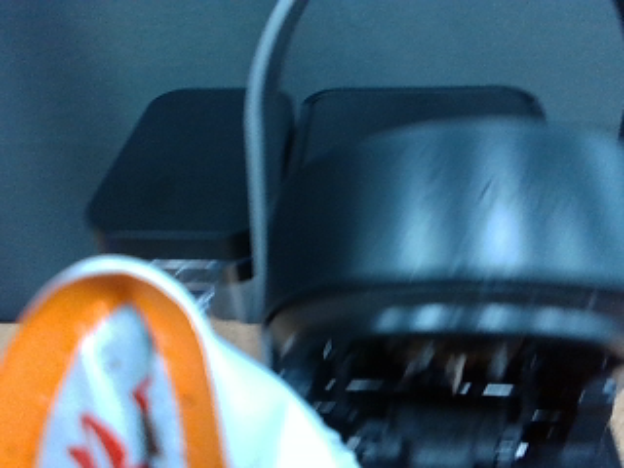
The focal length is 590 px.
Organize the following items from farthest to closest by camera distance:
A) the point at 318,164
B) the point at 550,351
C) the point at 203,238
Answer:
the point at 203,238
the point at 550,351
the point at 318,164

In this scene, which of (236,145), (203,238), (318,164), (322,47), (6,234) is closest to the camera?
(318,164)

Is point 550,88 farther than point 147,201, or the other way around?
point 550,88

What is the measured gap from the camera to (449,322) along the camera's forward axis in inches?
4.70

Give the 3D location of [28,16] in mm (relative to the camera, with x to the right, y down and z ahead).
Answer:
(-214, -158, 438)

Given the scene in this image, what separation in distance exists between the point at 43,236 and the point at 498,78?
41.9 centimetres

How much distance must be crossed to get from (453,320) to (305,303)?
0.03 m

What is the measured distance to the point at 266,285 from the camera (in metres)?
0.16

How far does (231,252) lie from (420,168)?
5.06 inches

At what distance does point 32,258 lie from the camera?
1.855 feet

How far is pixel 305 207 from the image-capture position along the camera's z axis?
0.14m

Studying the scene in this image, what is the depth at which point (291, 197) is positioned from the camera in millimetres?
150

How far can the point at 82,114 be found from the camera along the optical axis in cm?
48.3

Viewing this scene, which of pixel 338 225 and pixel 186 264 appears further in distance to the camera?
pixel 186 264

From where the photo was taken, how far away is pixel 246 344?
10.53 inches

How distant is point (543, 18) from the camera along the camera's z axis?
0.44 meters

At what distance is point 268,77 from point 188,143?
0.410ft

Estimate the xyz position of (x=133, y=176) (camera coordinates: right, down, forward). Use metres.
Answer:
(-0.083, -0.025, 0.264)

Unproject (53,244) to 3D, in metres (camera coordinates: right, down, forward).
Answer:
(-0.248, 0.010, 0.556)

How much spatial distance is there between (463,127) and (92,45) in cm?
39.9

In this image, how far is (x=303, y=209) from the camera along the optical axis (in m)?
0.14

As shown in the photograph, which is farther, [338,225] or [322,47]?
[322,47]
